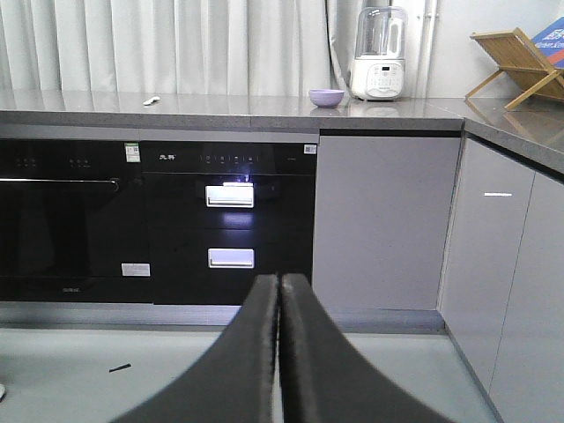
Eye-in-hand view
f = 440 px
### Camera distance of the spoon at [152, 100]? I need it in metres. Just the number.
1.664

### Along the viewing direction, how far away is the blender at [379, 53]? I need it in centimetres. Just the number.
181.6

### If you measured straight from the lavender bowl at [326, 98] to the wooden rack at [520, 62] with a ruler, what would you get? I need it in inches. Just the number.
29.3

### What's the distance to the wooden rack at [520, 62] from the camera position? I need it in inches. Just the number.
64.3

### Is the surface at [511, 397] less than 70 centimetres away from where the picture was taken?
no

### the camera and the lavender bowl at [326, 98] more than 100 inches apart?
no

